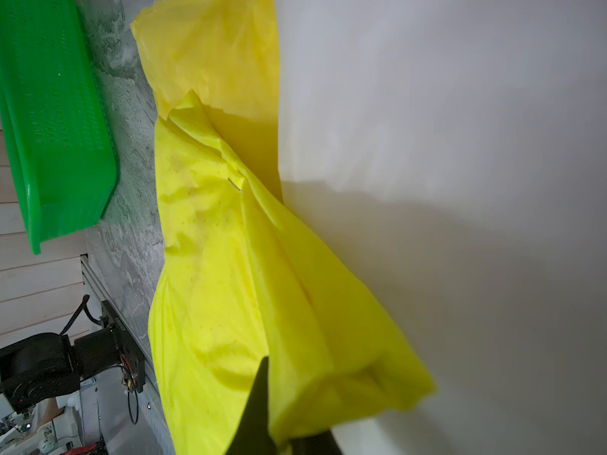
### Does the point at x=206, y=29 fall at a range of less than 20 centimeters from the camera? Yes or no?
Yes.

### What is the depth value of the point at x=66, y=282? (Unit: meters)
Approx. 0.613 meters.

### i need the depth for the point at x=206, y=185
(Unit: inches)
Approx. 5.2 inches.

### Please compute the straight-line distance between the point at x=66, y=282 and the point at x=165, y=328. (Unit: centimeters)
Approx. 63.7 centimeters.

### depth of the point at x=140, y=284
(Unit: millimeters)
Approx. 354 millimeters.

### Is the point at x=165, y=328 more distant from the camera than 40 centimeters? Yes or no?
No.

